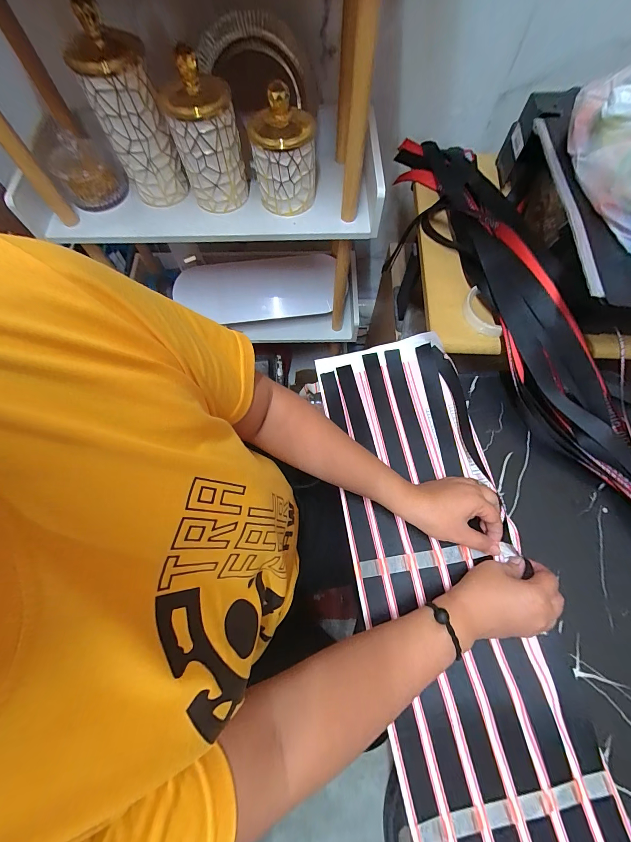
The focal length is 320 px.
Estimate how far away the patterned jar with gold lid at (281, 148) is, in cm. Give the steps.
Edges: (274, 80), (298, 215)
True size: about 22.8 cm
Apparent size = sqrt((298 - 274)^2 + (215 - 80)^2) = 137 px
Distance from the camera = focal length * true size / apparent size = 320 * 22.8 / 137 = 53.3 cm
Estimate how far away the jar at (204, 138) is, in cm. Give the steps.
Edges: (176, 46), (236, 210)
True size: about 28.7 cm
Apparent size = sqrt((236 - 176)^2 + (210 - 46)^2) = 175 px
Distance from the camera = focal length * true size / apparent size = 320 * 28.7 / 175 = 52.5 cm
